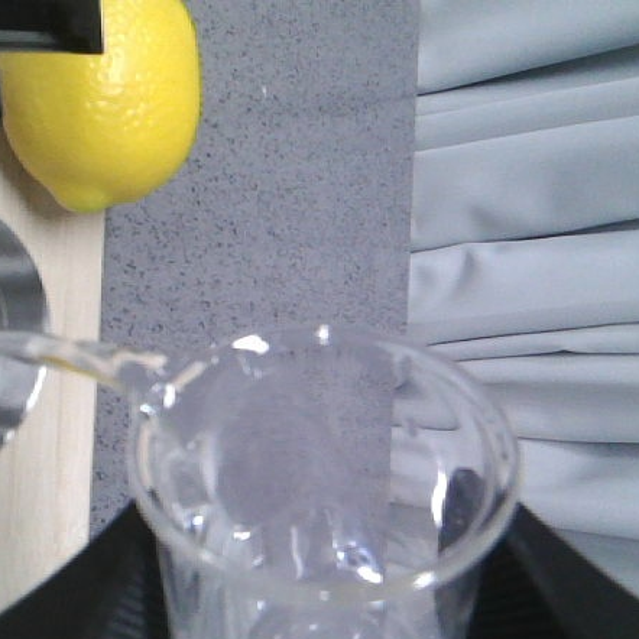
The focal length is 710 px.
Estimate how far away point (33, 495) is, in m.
0.265
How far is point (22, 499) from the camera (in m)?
0.261
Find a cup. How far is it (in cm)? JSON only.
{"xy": [326, 470], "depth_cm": 12.2}
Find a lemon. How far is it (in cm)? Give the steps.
Location: (100, 126)
Endpoints: (16, 153), (198, 59)
Size in the image = √((198 − 16)² + (153 − 59)²) = 205 px
True size ≈ 6.7 cm
Depth = focal length × true size / size in the image = 710 × 6.7 / 205 = 23.2 cm
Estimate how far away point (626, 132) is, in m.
0.465
